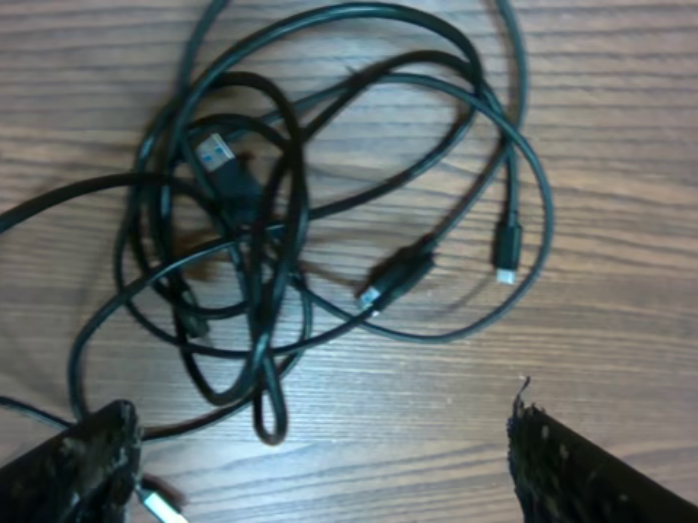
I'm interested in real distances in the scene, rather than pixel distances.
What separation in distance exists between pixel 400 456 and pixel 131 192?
206 millimetres

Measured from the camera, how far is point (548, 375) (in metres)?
0.271

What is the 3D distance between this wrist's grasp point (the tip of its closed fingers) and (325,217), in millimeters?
136

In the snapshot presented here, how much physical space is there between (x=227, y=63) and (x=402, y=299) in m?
0.135

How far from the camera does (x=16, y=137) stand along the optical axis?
18.9cm

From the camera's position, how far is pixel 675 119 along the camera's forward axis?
226 mm

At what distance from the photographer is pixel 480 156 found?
0.719 ft

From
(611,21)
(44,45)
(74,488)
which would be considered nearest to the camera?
(74,488)

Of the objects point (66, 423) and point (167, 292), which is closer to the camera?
point (167, 292)

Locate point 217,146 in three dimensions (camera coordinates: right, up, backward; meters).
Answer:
(-0.055, 0.048, -0.195)

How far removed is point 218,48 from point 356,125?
6.5cm

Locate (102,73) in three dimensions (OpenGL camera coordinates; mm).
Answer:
(-99, 76, -185)

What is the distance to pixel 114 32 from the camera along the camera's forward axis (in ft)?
0.593

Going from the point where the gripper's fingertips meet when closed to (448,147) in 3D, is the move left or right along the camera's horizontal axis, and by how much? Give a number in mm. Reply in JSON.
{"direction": "right", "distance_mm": 49}

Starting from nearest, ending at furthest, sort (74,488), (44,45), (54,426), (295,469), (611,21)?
1. (74,488)
2. (44,45)
3. (611,21)
4. (54,426)
5. (295,469)

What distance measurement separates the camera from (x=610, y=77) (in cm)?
21.4

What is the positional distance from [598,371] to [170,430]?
242 millimetres

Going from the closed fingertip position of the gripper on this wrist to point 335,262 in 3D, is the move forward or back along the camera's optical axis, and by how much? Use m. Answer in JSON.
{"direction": "forward", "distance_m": 0.133}

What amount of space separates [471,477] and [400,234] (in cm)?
16.7

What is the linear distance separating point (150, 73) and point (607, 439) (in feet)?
1.057

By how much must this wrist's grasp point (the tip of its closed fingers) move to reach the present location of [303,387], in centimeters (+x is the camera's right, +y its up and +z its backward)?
(-2.0, -3.3, -15.7)

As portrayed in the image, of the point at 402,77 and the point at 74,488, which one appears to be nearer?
the point at 74,488

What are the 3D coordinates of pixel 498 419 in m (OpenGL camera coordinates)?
(0.086, -0.092, -0.278)

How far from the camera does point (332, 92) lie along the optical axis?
7.85 inches

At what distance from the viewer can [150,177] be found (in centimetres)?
19.1

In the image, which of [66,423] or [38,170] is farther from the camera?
[66,423]

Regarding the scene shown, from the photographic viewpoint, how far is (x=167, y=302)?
0.735 feet
